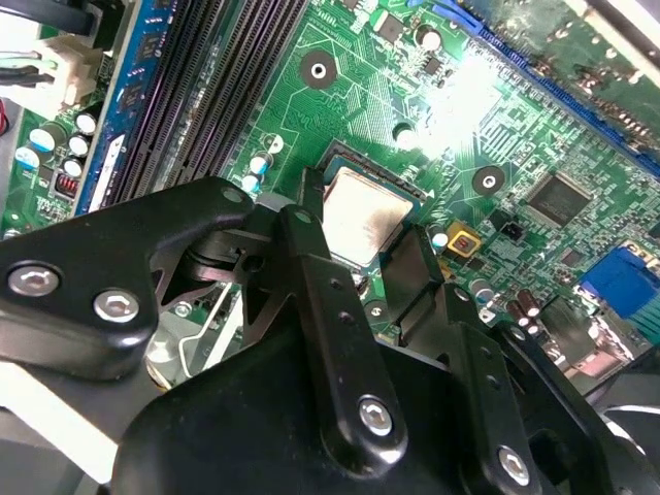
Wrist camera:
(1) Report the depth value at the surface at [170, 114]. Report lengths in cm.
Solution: 13.6
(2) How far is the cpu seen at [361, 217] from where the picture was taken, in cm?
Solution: 15.1
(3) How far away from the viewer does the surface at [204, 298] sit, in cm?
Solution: 18.0
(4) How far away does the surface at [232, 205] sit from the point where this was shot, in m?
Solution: 0.105
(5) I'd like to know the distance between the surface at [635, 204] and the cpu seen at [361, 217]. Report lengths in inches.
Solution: 4.4
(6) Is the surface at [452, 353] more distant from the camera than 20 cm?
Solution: no
